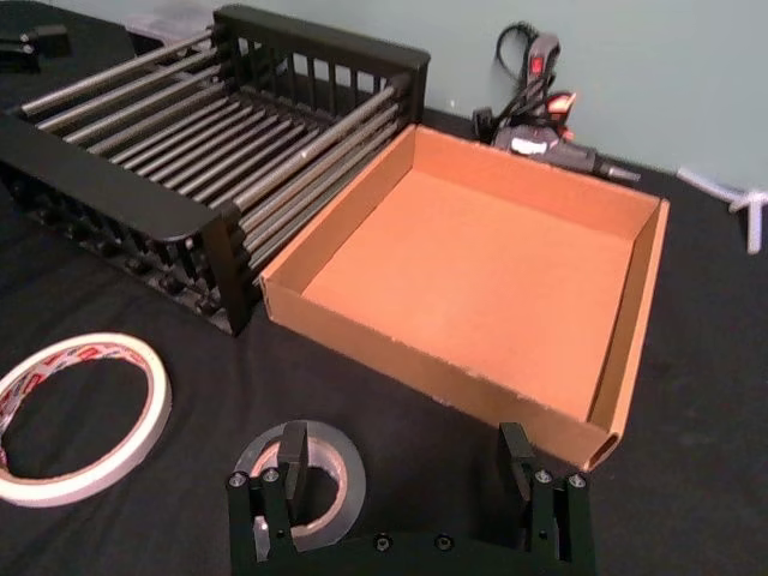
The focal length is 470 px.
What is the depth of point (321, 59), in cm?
39.7
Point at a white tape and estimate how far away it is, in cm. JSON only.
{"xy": [73, 486], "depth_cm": 21.3}
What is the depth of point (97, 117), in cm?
38.0
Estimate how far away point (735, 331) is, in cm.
30.2
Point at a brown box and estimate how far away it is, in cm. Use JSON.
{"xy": [484, 275], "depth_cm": 32.9}
